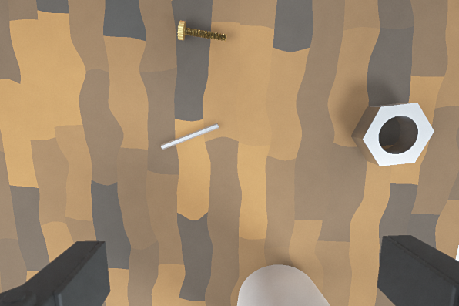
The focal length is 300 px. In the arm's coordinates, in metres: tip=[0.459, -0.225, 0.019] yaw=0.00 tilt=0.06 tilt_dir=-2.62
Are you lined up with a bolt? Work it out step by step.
Bolt: at (197, 33)
Where the gripper would land: (237, 196)
Error right in the picture ≈ -0.021 m
Error up in the picture ≈ 0.096 m
Picture right, in the arm's axes = (cos(yaw), sin(yaw)) = (cos(0.00), sin(0.00)) = (1.000, 0.000)
Picture up, in the arm's axes = (-sin(yaw), cos(yaw)) = (0.000, 1.000)
Move = error right × picture right + error up × picture up = -0.021 × (1.000, 0.000) + 0.096 × (0.000, 1.000) = (-0.021, 0.096) m
New position = tip + move = (0.459, -0.225) + (-0.021, 0.096) = (0.438, -0.129) m
Length of the move = √((-0.021)² + 0.096²) = 0.098 m
Lined up (within 0.02 m)? 0.098 ≥ 0.02, so no
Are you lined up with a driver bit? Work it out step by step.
Driver bit: at (189, 136)
Where the gripper would land: (237, 196)
Error right in the picture ≈ -0.028 m
Error up in the picture ≈ 0.040 m
Picture right, in the arm's axes = (cos(yaw), sin(yaw)) = (cos(0.00), sin(0.00)) = (1.000, 0.000)
Picture up, in the arm's axes = (-sin(yaw), cos(yaw)) = (0.000, 1.000)
Move = error right × picture right + error up × picture up = -0.028 × (1.000, 0.000) + 0.040 × (0.000, 1.000) = (-0.028, 0.040) m
New position = tip + move = (0.459, -0.225) + (-0.028, 0.040) = (0.431, -0.185) m
Length of the move = √((-0.028)² + 0.040²) = 0.049 m
Lined up (within 0.02 m)? 0.049 ≥ 0.02, so no
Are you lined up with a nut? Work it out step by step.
Nut: at (407, 140)
Where the gripper would land: (237, 196)
Error right in the picture ≈ 0.096 m
Error up in the picture ≈ 0.036 m
Picture right, in the arm's axes = (cos(yaw), sin(yaw)) = (cos(0.00), sin(0.00)) = (1.000, 0.000)
Picture up, in the arm's axes = (-sin(yaw), cos(yaw)) = (0.000, 1.000)
Move = error right × picture right + error up × picture up = 0.096 × (1.000, 0.000) + 0.036 × (0.000, 1.000) = (0.096, 0.036) m
New position = tip + move = (0.459, -0.225) + (0.096, 0.036) = (0.555, -0.189) m
Length of the move = √(0.096² + 0.036²) = 0.103 m
Lined up (within 0.02 m)? 0.103 ≥ 0.02, so no
